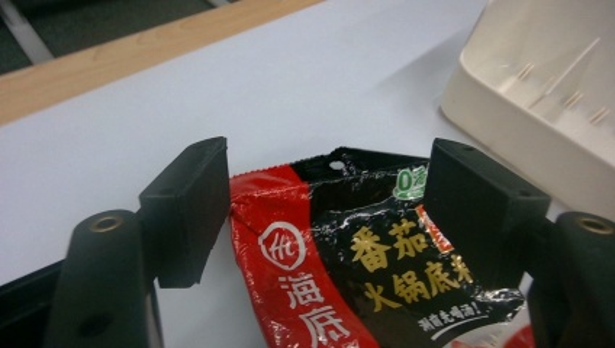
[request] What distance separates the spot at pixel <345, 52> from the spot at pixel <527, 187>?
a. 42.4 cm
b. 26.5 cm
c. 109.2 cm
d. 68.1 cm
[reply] b
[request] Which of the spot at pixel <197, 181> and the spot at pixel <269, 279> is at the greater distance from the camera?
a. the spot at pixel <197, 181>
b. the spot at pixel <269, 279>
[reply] b
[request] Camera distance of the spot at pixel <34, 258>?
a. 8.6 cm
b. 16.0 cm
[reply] b
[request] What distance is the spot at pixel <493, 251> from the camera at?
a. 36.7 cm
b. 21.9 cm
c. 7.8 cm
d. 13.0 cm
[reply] c
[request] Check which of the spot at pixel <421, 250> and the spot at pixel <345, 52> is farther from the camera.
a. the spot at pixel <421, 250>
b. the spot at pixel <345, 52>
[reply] b
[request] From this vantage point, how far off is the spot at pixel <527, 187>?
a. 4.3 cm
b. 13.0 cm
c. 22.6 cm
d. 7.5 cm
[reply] d
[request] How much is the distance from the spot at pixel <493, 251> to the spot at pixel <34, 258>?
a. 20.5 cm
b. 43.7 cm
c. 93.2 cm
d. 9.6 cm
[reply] a
